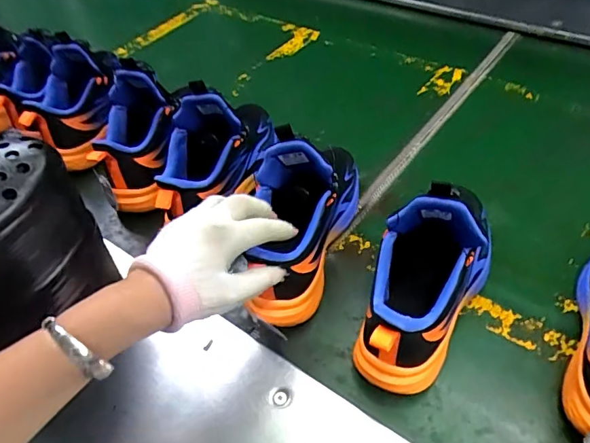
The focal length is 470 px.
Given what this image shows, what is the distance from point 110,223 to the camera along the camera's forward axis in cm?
64.7

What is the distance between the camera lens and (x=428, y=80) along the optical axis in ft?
2.72

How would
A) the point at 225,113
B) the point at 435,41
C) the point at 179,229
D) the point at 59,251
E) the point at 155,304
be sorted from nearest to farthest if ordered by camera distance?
1. the point at 155,304
2. the point at 179,229
3. the point at 59,251
4. the point at 225,113
5. the point at 435,41

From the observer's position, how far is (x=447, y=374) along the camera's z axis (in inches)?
18.45

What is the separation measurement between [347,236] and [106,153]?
1.025 ft

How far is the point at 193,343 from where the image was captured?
47.6 centimetres

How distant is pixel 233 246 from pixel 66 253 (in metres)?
0.16

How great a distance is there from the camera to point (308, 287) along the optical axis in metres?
0.49

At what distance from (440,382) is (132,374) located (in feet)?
0.99

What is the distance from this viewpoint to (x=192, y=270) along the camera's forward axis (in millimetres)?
340

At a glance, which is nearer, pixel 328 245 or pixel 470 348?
pixel 470 348

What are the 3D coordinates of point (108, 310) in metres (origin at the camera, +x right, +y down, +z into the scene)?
(-0.128, 0.061, 0.322)

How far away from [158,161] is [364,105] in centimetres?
59.4

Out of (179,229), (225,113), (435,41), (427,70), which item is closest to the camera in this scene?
(179,229)

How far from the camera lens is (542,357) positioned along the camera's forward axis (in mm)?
472

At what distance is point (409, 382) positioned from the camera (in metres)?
0.43

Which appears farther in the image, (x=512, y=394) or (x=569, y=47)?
(x=569, y=47)

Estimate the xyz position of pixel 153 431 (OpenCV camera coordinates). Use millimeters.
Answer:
(-129, 192, 427)

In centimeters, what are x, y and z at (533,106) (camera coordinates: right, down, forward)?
(37.8, -18.2, 75.4)

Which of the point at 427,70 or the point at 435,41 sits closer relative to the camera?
the point at 427,70

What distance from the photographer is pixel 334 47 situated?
946mm

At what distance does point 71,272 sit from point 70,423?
141 millimetres

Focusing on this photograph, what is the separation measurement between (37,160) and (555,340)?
1.686ft
